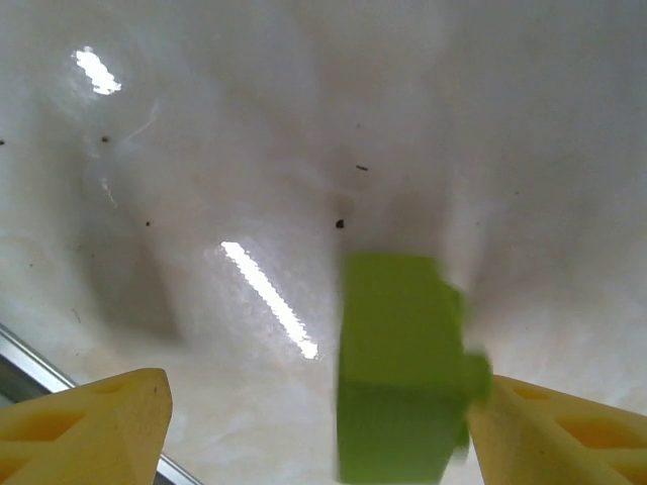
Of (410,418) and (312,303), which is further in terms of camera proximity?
(312,303)

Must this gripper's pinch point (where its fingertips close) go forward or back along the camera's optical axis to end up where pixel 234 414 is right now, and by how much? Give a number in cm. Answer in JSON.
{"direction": "forward", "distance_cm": 2.3}

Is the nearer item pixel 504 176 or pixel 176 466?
pixel 504 176

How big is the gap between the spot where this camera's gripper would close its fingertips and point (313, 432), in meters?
0.037

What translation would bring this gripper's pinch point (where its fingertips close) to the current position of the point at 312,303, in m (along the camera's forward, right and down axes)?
(0.004, -0.002, -0.020)

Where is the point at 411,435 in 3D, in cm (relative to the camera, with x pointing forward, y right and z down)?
(7.6, 1.8, 3.7)

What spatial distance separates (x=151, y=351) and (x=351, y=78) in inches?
3.23

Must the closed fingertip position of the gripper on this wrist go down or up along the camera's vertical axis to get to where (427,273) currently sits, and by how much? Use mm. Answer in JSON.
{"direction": "up", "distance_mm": 28}

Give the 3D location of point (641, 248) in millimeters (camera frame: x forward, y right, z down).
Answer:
(95, 78, 1)

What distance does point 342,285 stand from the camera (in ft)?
0.315

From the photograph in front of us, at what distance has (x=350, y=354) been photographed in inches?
2.93

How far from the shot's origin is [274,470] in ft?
0.430

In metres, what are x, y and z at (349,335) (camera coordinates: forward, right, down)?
(0.077, 0.006, 0.017)

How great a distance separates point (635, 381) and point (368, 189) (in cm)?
10.6

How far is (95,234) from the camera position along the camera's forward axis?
0.086m

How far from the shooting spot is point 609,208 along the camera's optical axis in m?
0.089

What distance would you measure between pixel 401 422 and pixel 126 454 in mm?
52

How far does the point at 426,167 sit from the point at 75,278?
0.271ft

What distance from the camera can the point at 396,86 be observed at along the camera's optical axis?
2.92 inches

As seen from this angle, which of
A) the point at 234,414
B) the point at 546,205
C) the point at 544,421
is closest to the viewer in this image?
the point at 544,421

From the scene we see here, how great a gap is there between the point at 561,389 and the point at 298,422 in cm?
8.0

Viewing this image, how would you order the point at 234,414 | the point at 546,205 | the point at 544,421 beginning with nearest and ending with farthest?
the point at 544,421 < the point at 546,205 < the point at 234,414

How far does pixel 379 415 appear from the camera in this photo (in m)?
0.074

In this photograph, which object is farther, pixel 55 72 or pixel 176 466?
pixel 176 466

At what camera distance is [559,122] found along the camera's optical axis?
0.079 meters

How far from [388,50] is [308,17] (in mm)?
15

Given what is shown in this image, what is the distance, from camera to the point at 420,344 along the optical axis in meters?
0.075
